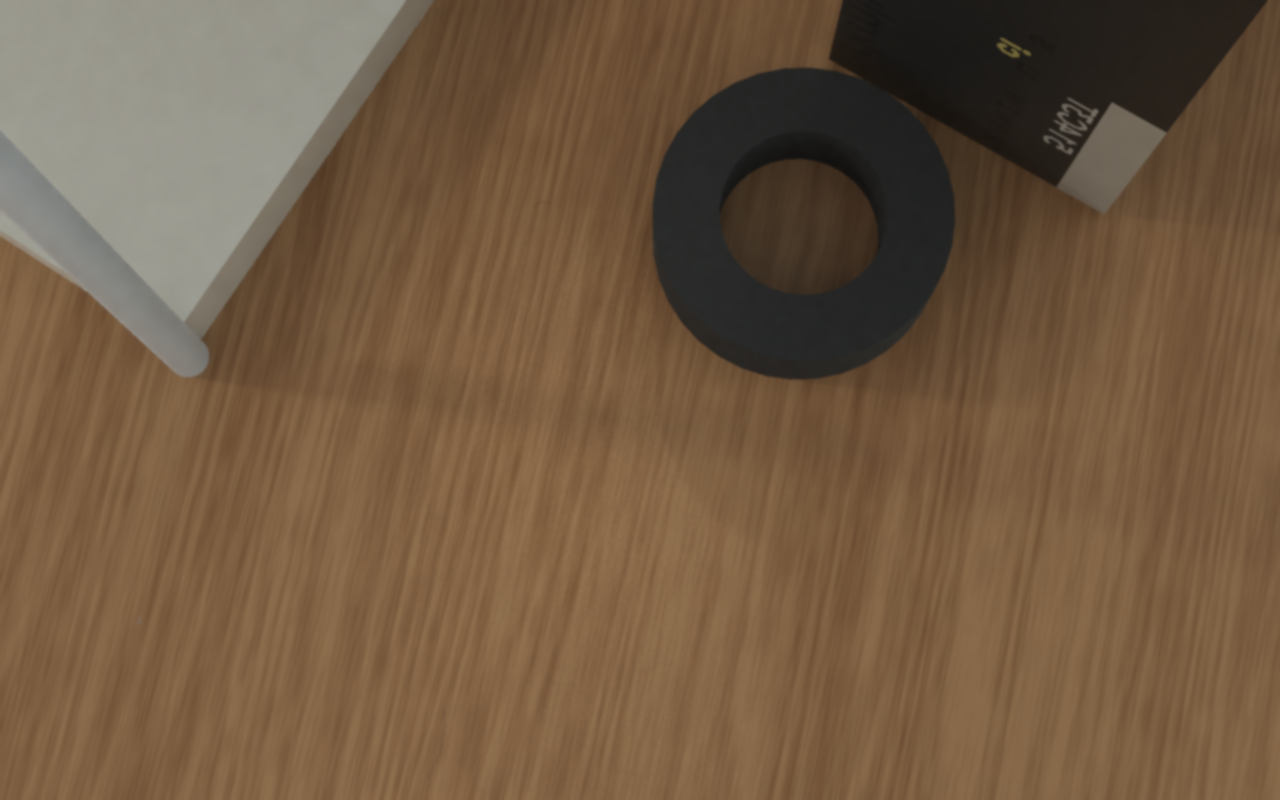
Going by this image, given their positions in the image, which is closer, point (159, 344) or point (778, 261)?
point (159, 344)

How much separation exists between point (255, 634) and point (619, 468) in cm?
7.7

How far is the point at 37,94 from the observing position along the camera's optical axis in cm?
44.2

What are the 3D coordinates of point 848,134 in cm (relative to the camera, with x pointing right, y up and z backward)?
(4.0, 5.1, -43.7)

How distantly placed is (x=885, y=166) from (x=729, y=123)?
1.21 inches

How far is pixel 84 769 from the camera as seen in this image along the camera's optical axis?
1.428 feet

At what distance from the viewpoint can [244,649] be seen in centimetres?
43.9

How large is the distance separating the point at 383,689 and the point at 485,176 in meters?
0.10

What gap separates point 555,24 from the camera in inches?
18.15

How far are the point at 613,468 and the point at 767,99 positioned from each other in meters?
0.08

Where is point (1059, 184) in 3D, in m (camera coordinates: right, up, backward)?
(0.083, 0.042, -0.451)

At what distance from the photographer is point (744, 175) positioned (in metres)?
0.45

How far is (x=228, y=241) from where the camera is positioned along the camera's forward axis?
43.6 centimetres

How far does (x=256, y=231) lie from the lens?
0.44 m

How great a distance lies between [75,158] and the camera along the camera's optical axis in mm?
439

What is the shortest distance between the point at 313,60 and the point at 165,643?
11.6cm

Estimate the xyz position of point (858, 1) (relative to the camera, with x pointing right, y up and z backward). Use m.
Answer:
(0.040, 0.073, -0.421)

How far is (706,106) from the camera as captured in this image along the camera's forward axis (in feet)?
1.44

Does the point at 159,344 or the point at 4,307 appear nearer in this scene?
the point at 159,344

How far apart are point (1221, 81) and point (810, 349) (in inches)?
4.11
